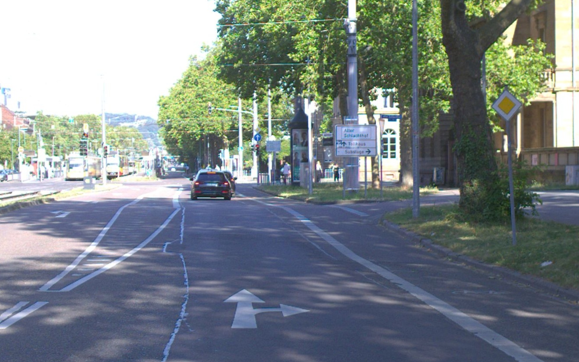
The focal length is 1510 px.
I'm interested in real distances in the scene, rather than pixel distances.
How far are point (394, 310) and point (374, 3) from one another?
48.1 meters

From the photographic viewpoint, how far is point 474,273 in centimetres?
2423

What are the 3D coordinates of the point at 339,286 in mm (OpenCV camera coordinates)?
(675, 1419, 20458)

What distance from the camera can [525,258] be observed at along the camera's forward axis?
24201 millimetres

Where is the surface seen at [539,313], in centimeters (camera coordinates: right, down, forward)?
(284, 150, 1718)

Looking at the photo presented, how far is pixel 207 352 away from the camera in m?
12.7

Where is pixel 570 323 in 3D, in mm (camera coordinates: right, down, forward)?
(2999, 1516, 16080)

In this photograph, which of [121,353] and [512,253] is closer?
[121,353]

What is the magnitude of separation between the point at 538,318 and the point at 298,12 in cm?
5018

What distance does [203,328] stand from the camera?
1468 centimetres

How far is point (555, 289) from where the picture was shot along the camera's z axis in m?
20.4

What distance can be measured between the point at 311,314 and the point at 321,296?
8.03ft

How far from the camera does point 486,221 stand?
33887 millimetres

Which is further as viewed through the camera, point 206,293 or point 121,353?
point 206,293

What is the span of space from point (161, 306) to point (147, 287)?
8.62 feet

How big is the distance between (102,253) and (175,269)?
11.3 feet

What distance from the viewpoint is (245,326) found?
14792mm

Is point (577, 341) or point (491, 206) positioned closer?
point (577, 341)

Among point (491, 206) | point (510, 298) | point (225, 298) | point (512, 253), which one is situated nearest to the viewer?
point (225, 298)

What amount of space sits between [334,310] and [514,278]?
289 inches

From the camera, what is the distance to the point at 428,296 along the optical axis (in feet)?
62.5

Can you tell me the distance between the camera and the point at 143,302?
1742cm

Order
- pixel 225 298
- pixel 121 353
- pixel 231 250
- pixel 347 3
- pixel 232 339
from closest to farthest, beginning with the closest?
pixel 121 353
pixel 232 339
pixel 225 298
pixel 231 250
pixel 347 3
